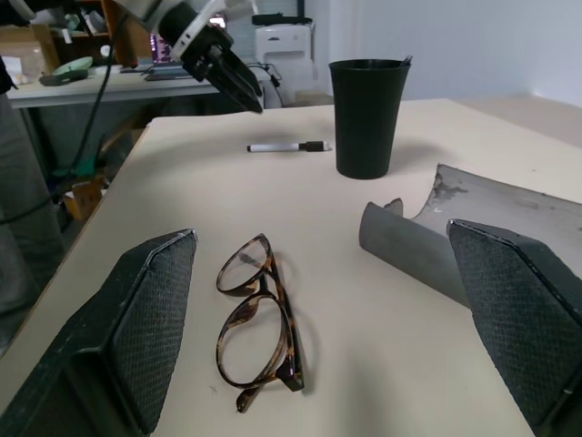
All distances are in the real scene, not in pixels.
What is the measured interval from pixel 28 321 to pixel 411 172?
377mm

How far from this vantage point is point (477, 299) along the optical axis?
0.09 meters

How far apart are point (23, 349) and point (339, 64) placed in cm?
36.8

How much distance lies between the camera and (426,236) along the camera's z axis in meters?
0.24

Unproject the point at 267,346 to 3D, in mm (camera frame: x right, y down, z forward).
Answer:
(-12, 73, 204)

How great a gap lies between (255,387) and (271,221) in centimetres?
16.5

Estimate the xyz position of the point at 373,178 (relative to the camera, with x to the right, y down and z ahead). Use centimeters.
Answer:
(9.3, -4.3, 39.8)

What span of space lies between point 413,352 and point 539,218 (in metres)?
0.16

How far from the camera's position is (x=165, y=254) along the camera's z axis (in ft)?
0.26

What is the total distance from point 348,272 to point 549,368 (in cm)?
19.6

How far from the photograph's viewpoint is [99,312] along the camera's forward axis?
0.199ft

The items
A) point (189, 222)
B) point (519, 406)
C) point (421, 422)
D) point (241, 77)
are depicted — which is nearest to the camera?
point (519, 406)

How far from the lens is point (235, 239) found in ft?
0.98

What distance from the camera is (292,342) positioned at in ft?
0.59

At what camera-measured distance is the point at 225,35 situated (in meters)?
0.40

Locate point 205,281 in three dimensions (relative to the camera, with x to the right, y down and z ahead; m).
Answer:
(-0.059, 0.046, 0.256)

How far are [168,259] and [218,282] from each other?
17.7cm

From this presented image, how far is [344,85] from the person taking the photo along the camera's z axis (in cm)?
35.1

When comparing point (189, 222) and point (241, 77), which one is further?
point (241, 77)

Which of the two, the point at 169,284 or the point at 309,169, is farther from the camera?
the point at 309,169

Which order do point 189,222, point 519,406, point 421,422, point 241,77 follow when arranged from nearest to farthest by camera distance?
point 519,406
point 421,422
point 189,222
point 241,77

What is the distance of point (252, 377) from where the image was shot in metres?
0.19

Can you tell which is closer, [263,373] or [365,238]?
[263,373]
